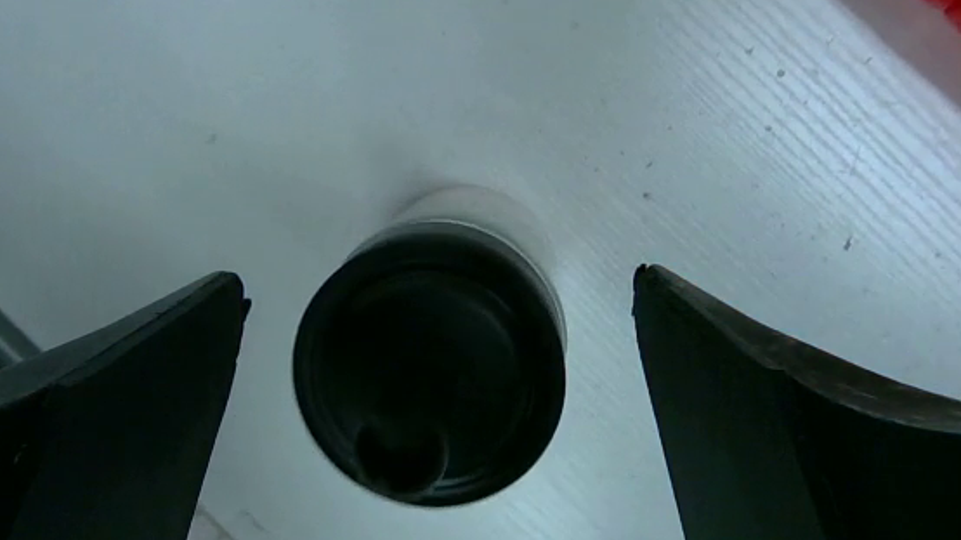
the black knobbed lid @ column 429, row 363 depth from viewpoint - 13.9cm
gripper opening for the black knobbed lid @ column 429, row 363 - 5.8cm
